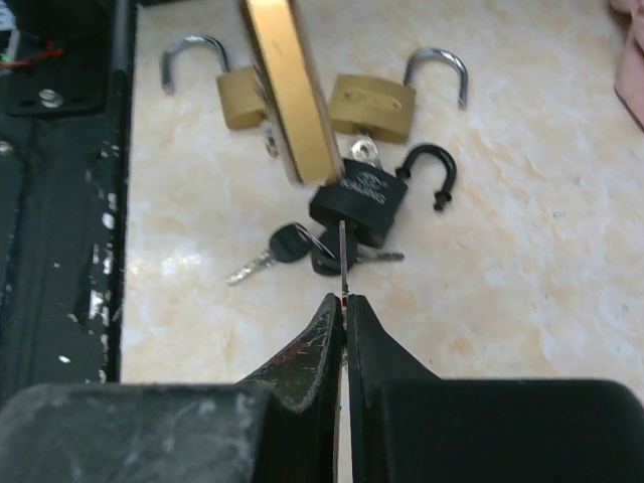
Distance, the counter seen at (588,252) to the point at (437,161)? 12.9cm
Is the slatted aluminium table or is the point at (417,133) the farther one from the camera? Not found
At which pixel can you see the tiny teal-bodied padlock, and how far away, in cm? No tiny teal-bodied padlock visible
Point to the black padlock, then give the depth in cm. (361,199), 28.8cm
